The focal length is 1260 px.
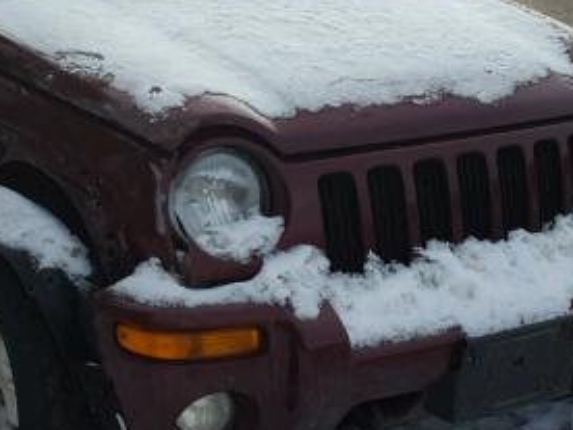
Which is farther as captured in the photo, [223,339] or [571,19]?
[571,19]

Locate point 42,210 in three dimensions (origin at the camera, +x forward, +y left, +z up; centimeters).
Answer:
(290, 56, 1)

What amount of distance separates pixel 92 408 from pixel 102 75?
75cm

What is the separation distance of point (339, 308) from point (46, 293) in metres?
0.63

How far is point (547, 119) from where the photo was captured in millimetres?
3127

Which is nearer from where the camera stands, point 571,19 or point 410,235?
point 410,235

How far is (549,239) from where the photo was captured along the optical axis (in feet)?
10.1

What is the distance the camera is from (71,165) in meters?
2.82

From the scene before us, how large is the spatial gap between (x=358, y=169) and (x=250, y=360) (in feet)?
1.66

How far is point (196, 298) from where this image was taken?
2.60m

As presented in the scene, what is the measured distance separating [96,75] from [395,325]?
2.85ft

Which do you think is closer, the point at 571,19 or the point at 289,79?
the point at 289,79

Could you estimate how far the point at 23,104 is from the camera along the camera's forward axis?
2.99 meters

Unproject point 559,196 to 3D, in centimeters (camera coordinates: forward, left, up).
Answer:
(317, -67, 5)

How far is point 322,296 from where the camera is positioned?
2699 millimetres

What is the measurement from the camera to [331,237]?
2820 millimetres

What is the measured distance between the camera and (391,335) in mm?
2729

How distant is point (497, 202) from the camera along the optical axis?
3028 mm

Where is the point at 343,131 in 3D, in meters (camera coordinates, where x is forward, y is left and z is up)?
(2.81, -0.13, 0.18)

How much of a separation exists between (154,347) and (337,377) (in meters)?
0.39

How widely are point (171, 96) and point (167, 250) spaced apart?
34cm
